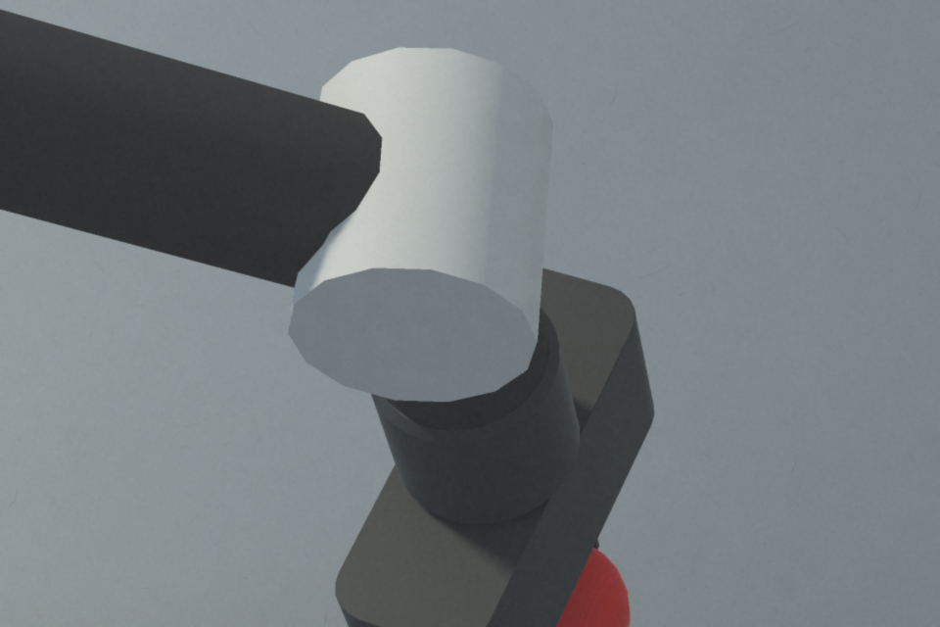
Q1. Depth-wise, which is further back, the point at 922,591 or the point at 500,277?
A1. the point at 922,591

Q2. Depth check: is the point at 729,286 in front of the point at 75,132 from the camera's point of view?
A2. no

Q3. Assess if the point at 196,410 is at a larger distance from the camera than the point at 140,107.
A3. yes

Q4. Tell me the distance from the camera to the point at 168,186. Answer in inches.
A4. approx. 31.7 in

